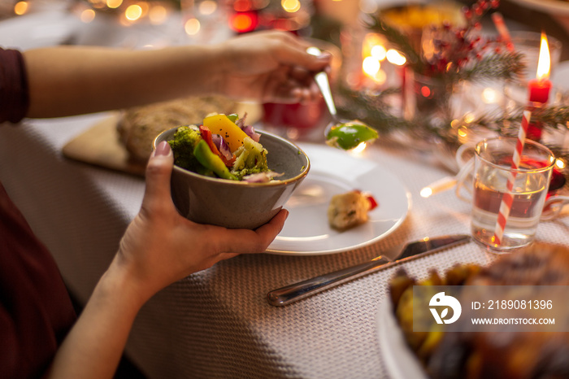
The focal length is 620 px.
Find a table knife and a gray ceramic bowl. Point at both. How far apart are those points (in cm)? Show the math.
Table knife: at (361, 270), depth ≈ 61.2 cm
Gray ceramic bowl: at (239, 193), depth ≈ 52.7 cm
Gap in the image plane ≈ 13.8 cm
Depth gap = 61.2 - 52.7 = 8.5 cm
Straight-line distance = √(gap in the image plane² + depth gap²) = √(13.8² + 8.5²) = 16.2 cm
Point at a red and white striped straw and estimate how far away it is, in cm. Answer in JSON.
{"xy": [512, 180], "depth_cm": 60.0}
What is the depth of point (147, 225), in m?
0.533
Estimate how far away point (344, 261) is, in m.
0.636
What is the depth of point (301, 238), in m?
0.635
